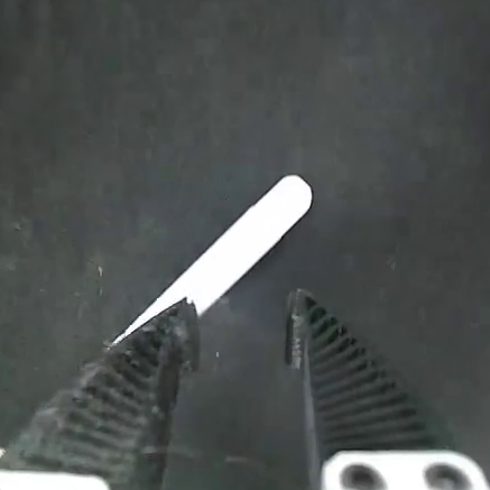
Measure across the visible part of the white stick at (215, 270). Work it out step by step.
Real size ≈ 1.5 cm
Edge pixels: (200, 254), (232, 287)
Size in the image = √((232 - 200)² + (287 - 254)²) = 46 px
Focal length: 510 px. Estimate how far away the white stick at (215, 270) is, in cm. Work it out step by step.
Depth = focal length × real size / size in the image = 510 × 1.5 / 46 = 16.6 cm
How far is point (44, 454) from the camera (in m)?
0.09
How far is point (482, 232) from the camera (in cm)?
18.5
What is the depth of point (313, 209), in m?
0.17
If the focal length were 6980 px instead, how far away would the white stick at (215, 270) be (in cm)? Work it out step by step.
Depth = focal length × real size / size in the image = 6980 × 1.5 / 46 = 227.6 cm
